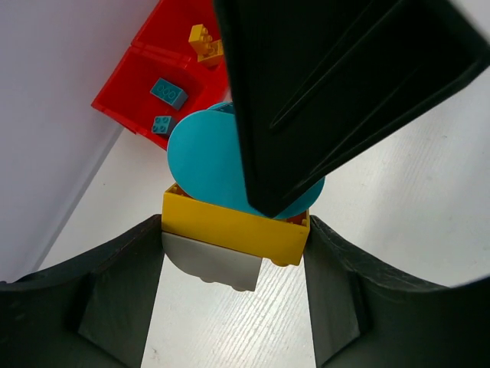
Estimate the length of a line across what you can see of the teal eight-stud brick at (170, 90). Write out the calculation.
Real size ≈ 3.2 cm
Opposite edges: (164, 101), (174, 85)
Size in the image = √((174 - 164)² + (101 - 85)²) = 19 px
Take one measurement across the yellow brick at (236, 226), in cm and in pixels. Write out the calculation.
Real size ≈ 6.1 cm
Opposite edges: (163, 211), (306, 241)
Size in the image = √((306 - 163)² + (241 - 211)²) = 146 px
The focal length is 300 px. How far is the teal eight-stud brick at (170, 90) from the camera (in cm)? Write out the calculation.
Depth = focal length · real size / size in the image = 300 · 3.2 / 19 = 50.5 cm
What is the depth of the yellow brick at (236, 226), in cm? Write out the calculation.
Depth = focal length · real size / size in the image = 300 · 6.1 / 146 = 12.5 cm
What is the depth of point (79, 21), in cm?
45.2
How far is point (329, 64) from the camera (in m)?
0.07
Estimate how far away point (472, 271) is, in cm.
29.4
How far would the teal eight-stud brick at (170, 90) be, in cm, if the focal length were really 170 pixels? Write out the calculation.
Depth = focal length · real size / size in the image = 170 · 3.2 / 19 = 28.6 cm
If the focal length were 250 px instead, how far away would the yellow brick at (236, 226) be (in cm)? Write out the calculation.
Depth = focal length · real size / size in the image = 250 · 6.1 / 146 = 10.4 cm
